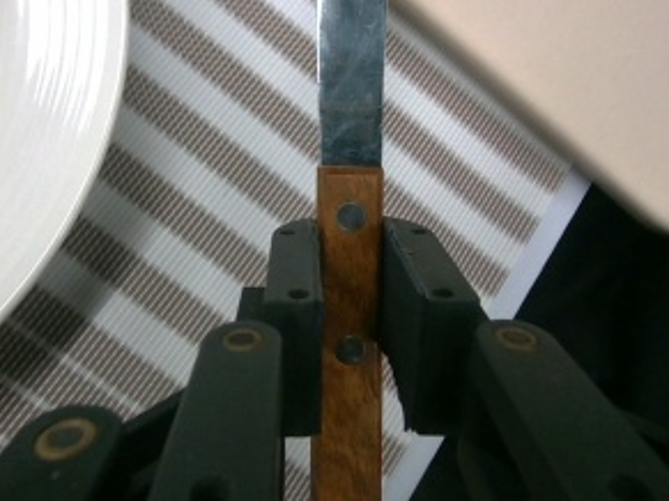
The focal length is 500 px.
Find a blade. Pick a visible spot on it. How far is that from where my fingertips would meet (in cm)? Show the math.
Where the fingertips would meet: pixel (353, 253), depth ≈ 11.2 cm
Blade: pixel (357, 109), depth ≈ 9.1 cm
Ahead = object depth - fingertip depth = 9.1 - 11.2 = -2.1 cm
Right of the fingertips ≈ -0.1 cm
Down from the fingertips ≈ -2.8 cm
Total distance = sqrt(ahead^2 + right^2 + down^2) = sqrt((-2.1)^2 + (-0.1)^2 + (-2.8)^2) = 3.5 cm
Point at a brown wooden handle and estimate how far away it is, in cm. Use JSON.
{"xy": [345, 446], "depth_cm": 9.1}
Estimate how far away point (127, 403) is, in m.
0.138
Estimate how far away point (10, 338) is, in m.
0.134
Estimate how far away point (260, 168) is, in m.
0.157
